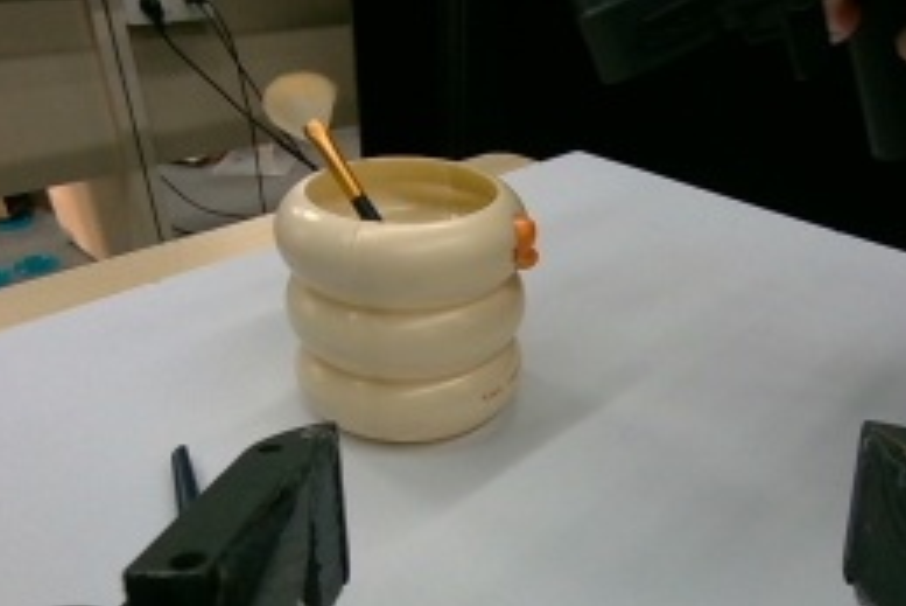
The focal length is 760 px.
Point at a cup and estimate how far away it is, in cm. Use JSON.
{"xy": [400, 285], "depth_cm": 28.2}
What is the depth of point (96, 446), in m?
0.32
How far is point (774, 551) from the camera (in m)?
0.29
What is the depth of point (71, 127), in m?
1.43
